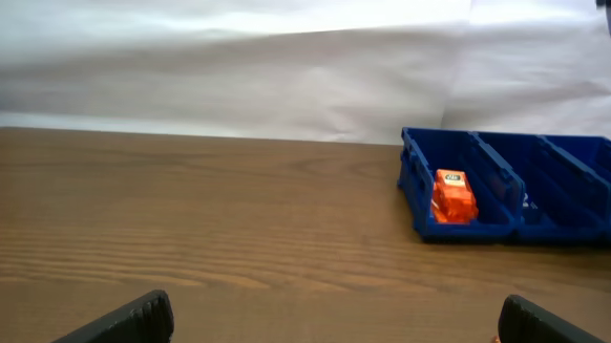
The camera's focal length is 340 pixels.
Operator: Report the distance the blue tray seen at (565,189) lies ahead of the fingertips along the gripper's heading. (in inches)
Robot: 12.9 in
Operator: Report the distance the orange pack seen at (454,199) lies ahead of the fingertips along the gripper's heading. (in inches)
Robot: 11.2 in
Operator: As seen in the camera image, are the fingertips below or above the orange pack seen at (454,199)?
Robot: below
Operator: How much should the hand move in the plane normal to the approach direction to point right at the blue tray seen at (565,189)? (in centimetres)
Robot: 27.6 cm to the right and 11.5 cm down
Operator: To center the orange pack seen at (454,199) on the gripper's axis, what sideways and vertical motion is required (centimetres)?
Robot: 12.7 cm to the right and 11.3 cm down
